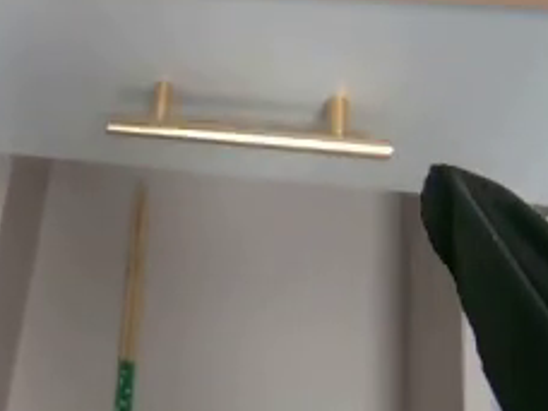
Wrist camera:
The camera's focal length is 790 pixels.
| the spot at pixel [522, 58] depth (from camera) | 39.2 centimetres |
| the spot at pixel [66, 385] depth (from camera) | 62.9 centimetres |
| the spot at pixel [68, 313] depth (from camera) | 64.7 centimetres |
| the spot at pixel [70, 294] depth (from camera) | 65.2 centimetres |
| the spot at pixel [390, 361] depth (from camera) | 66.3 centimetres |
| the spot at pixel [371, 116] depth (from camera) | 44.8 centimetres |
